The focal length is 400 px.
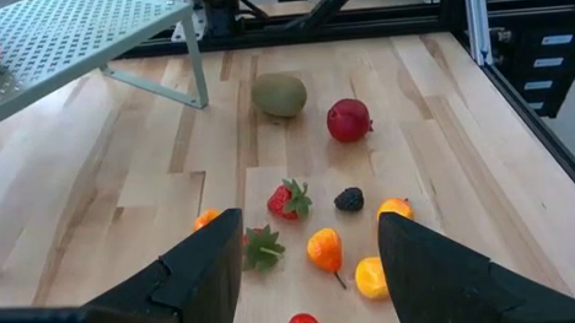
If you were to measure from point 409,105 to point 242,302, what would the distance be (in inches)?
12.55

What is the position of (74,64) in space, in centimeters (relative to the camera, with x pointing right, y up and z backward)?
(-18.6, 8.5, -33.9)

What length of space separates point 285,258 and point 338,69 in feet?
1.059

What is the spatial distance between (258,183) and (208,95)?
0.623 feet

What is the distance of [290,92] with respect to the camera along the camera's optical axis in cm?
46.5

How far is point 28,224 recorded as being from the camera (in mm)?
385

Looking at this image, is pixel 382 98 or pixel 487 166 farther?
pixel 382 98

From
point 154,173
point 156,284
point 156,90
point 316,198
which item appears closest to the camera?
point 156,284

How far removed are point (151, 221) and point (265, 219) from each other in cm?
11.1

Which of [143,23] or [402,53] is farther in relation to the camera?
[402,53]

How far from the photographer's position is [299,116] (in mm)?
493

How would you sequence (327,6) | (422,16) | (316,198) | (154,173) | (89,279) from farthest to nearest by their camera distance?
1. (422,16)
2. (327,6)
3. (154,173)
4. (316,198)
5. (89,279)

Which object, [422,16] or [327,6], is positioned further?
[422,16]

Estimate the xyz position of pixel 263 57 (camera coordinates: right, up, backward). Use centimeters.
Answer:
(-3.7, 16.1, -61.3)

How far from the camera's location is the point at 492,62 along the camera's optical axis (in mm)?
555

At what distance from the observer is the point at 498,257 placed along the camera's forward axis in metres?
0.331

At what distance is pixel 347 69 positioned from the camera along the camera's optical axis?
569 mm

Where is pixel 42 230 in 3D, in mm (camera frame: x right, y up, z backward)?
(-239, -67, -379)

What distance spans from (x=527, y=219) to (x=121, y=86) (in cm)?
52.9

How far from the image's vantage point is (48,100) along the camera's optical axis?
1.823 feet

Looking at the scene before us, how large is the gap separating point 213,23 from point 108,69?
0.578 feet

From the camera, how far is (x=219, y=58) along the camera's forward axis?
2.026ft

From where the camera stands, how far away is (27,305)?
0.320 metres
